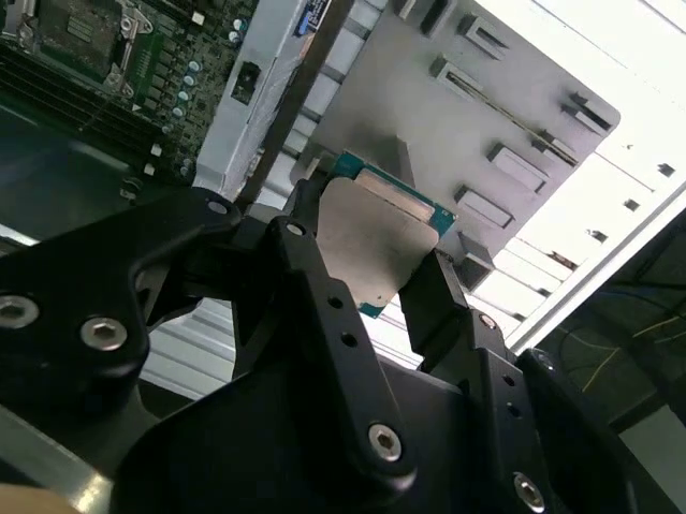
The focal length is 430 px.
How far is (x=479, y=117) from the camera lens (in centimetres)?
36.4

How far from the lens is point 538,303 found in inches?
18.41

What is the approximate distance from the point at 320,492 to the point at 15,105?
0.444 metres

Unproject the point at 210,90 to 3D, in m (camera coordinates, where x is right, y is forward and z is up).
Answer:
(-0.110, 0.352, 0.139)

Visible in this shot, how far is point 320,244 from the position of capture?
149mm

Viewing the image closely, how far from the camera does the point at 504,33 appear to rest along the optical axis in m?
0.314

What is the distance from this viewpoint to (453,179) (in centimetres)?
39.4

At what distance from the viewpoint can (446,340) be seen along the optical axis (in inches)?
4.96

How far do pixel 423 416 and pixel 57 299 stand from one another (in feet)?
0.217

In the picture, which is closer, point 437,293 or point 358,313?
point 358,313

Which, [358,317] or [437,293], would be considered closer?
[358,317]

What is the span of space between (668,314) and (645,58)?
1410 millimetres

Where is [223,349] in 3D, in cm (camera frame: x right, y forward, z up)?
(-14.8, 52.8, -11.5)

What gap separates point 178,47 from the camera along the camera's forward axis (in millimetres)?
335

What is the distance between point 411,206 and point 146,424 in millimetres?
104

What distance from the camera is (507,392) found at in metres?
0.091

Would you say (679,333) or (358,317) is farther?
(679,333)
